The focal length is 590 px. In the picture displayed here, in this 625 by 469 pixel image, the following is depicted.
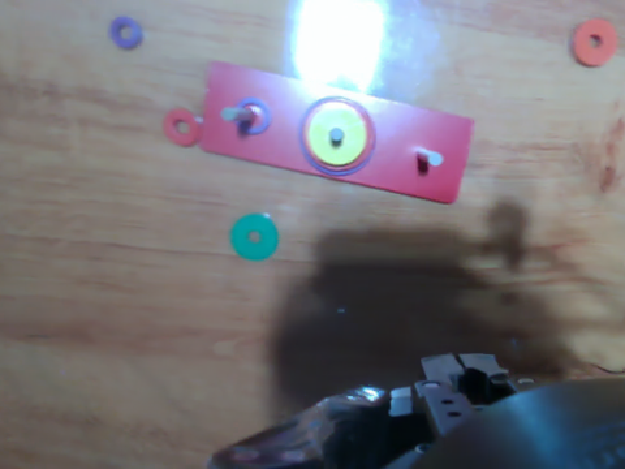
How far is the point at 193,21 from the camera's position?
40.0cm

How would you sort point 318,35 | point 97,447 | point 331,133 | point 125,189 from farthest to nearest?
point 97,447 → point 125,189 → point 318,35 → point 331,133

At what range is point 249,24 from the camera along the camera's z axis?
399mm

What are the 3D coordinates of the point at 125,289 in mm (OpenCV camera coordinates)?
(-134, 40, 437)

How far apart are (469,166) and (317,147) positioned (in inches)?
4.47

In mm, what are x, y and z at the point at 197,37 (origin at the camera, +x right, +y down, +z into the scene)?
(-76, -131, 402)

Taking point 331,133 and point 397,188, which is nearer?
point 331,133

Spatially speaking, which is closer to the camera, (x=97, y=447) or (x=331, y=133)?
(x=331, y=133)

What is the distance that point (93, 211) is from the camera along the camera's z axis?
429 mm

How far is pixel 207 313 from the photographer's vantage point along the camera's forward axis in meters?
0.436

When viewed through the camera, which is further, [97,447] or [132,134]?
[97,447]

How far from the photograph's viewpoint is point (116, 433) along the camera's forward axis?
45.7 cm

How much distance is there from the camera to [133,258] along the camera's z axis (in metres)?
0.433

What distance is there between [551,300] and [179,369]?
27.8cm

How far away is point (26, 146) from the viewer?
0.423 meters

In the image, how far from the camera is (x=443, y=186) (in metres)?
0.401

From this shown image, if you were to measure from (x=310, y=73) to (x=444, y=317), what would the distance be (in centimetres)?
19.7

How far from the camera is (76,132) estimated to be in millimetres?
419

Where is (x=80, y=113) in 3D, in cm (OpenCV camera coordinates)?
(-15.7, -8.2, 41.6)

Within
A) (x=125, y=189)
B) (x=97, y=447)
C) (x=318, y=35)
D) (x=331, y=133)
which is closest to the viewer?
(x=331, y=133)

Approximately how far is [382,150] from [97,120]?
0.196 metres

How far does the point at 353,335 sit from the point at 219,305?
0.100 m

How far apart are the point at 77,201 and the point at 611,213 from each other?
376mm
